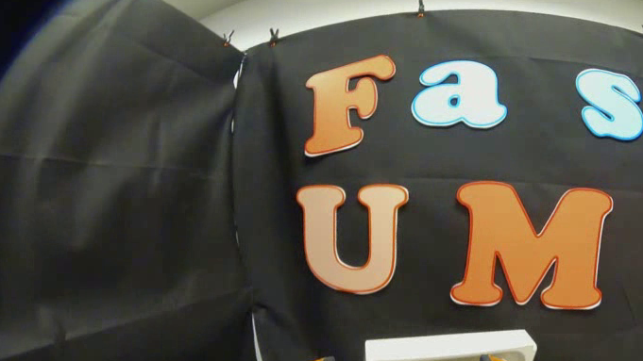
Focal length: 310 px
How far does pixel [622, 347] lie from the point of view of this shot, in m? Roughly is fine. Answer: ~0.30 m
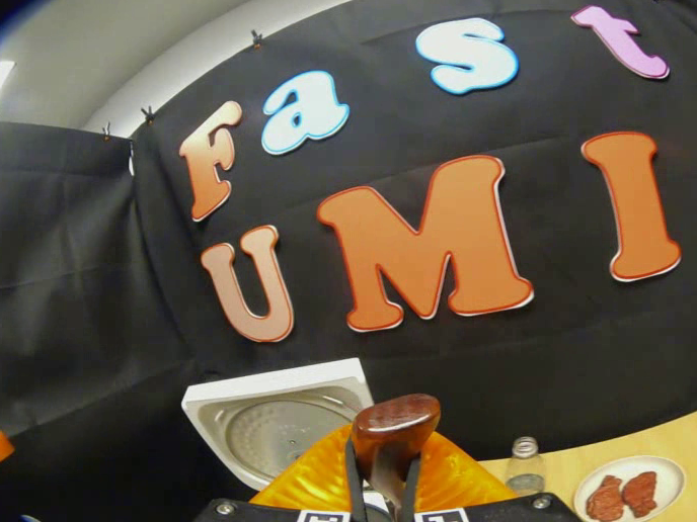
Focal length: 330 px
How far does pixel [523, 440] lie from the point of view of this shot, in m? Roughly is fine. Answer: ~0.33 m
